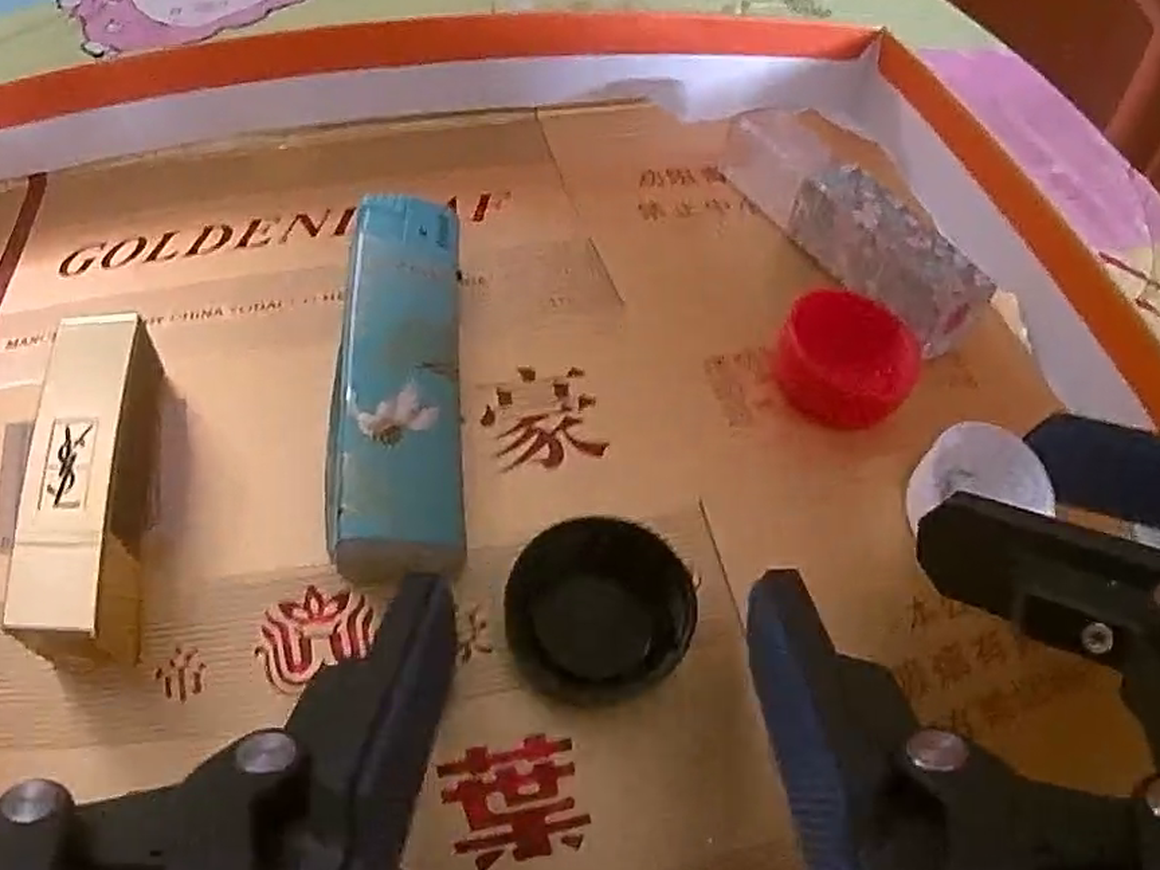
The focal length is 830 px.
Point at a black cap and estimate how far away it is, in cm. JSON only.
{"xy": [599, 607], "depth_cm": 12.9}
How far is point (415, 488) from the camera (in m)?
0.13
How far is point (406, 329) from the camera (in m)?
0.15
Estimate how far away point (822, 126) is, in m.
0.24
